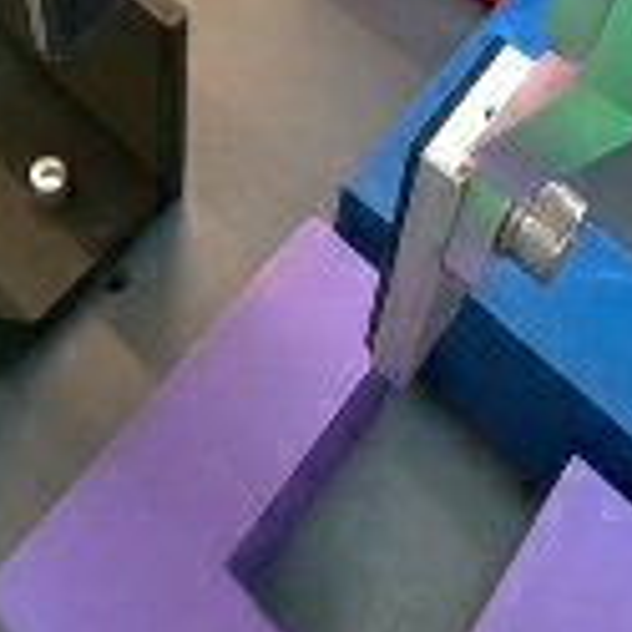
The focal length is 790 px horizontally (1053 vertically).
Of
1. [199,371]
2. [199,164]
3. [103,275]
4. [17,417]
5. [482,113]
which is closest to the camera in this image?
[482,113]

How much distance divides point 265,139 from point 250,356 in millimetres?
87

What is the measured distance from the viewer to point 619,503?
17.0cm

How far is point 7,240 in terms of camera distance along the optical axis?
0.204 m

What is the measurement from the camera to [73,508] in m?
0.150

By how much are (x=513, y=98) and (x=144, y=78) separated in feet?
0.382

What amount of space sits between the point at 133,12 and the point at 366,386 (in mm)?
90

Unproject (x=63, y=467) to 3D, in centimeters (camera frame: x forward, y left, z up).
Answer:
(18.5, 6.1, -2.8)

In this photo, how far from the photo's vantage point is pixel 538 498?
202 mm

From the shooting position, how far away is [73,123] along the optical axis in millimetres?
226

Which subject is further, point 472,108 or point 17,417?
point 17,417

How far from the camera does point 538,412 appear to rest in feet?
0.631

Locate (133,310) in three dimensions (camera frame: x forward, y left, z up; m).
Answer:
(0.209, 0.049, 0.001)

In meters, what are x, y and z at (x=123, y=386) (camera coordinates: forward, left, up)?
(0.198, 0.049, -0.014)

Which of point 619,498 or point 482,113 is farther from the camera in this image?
point 619,498

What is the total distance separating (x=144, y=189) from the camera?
0.717ft

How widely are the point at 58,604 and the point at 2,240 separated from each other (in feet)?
0.301

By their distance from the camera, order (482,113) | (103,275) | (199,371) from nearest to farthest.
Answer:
(482,113), (199,371), (103,275)

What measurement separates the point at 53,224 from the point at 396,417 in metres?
0.099

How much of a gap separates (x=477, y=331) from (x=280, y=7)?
0.125 m

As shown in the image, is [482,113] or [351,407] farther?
[351,407]

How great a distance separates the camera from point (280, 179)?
0.237 m

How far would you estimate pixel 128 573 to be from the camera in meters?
0.146
